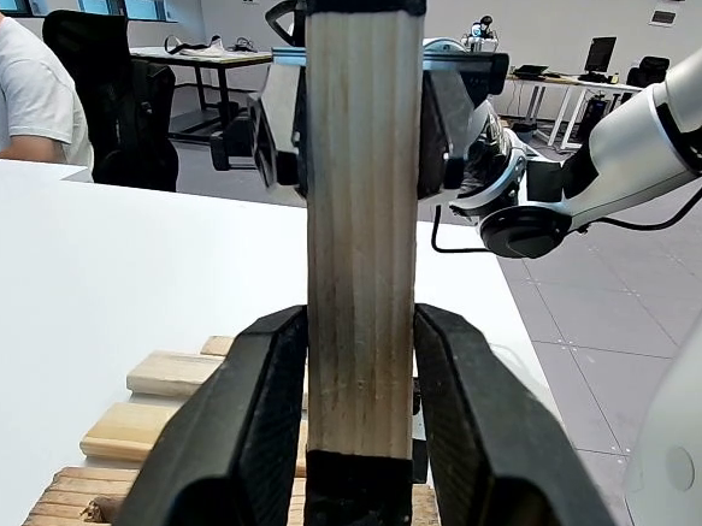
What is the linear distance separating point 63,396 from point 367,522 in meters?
0.314

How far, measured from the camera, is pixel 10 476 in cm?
23.5

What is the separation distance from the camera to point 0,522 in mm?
213

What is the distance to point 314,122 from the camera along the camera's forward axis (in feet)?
0.291

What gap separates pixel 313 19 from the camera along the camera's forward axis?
0.089m

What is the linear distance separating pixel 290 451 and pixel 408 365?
3.6cm

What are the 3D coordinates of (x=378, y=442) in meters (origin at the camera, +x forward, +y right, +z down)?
(0.094, 0.007, 0.048)

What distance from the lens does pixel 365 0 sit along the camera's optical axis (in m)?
0.088

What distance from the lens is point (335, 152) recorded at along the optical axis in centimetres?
8.9

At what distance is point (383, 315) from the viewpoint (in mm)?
92

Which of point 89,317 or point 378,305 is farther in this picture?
point 89,317

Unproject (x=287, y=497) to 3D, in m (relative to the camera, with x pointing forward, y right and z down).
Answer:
(0.070, -0.013, 0.047)

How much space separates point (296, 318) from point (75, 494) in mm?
234

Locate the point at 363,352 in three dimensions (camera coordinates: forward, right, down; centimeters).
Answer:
(9.3, 0.3, 2.3)

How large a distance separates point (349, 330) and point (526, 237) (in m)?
0.281

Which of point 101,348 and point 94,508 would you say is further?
point 101,348

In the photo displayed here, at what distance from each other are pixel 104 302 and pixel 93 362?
93mm

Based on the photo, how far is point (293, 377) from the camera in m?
0.079

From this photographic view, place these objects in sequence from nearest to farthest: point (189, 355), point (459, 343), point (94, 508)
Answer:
point (459, 343), point (94, 508), point (189, 355)

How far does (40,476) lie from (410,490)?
285 millimetres

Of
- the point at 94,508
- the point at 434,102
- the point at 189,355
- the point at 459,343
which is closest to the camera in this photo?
the point at 459,343

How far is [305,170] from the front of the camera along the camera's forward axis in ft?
0.288

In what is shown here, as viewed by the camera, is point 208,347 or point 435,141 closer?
point 435,141
